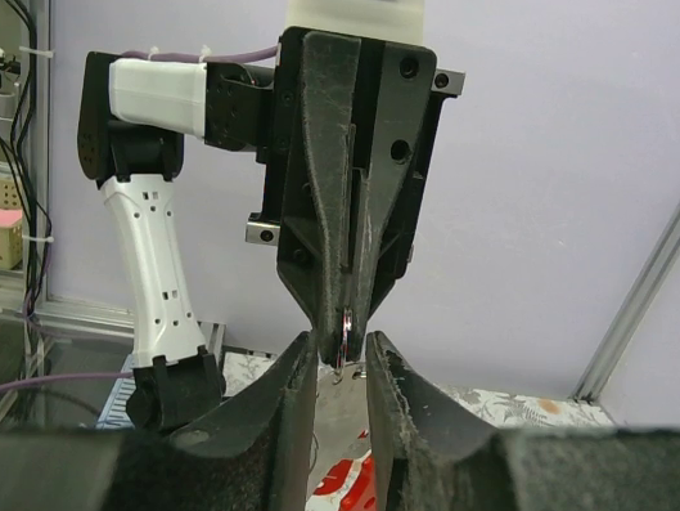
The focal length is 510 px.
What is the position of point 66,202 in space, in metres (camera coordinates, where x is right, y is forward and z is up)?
(-0.404, 0.745, 0.077)

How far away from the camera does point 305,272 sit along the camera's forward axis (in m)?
0.22

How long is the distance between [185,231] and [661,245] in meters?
0.81

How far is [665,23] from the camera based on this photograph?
2.413 feet

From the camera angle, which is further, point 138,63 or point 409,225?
point 138,63

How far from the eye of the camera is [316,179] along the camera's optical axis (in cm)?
18.6

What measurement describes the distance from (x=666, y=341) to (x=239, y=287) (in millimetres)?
737

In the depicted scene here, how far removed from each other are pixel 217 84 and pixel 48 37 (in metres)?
0.45

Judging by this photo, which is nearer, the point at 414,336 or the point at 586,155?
the point at 586,155

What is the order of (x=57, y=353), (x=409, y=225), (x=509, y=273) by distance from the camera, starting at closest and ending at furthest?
(x=409, y=225), (x=57, y=353), (x=509, y=273)

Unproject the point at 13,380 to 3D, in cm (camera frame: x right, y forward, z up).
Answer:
(-43.5, 66.1, -16.6)

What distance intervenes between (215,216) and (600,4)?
2.098 feet

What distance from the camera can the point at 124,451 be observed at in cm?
3.3

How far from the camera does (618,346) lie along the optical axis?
0.94 m

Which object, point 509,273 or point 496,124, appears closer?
point 496,124

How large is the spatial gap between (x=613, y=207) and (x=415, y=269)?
0.35m

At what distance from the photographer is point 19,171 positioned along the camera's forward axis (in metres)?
0.70

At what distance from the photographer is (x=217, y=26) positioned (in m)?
0.68

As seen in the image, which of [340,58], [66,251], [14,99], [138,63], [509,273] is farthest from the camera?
[509,273]

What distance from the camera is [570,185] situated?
823 millimetres

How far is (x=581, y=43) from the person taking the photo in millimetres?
736

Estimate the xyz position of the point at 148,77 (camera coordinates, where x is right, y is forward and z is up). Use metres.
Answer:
(-0.160, 0.427, 0.148)

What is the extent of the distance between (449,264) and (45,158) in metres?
0.63
